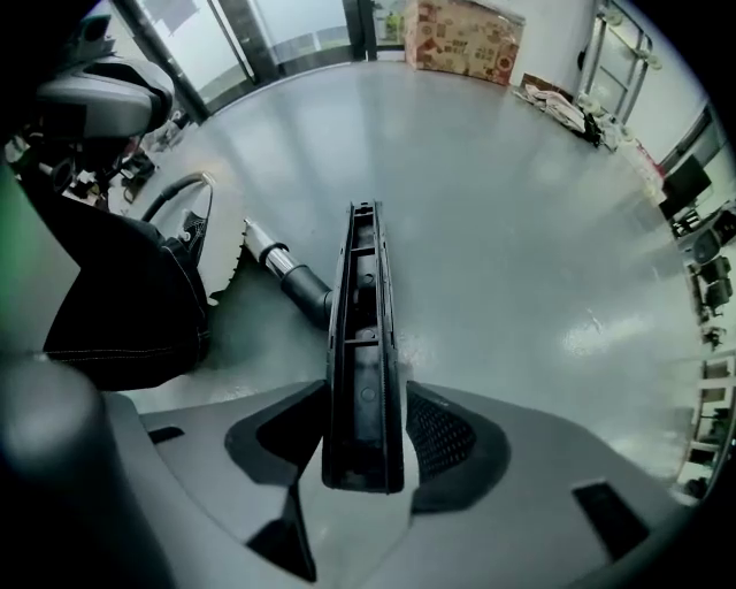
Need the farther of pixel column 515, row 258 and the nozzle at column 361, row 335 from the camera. I'd go with pixel column 515, row 258.
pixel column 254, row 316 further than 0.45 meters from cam No.
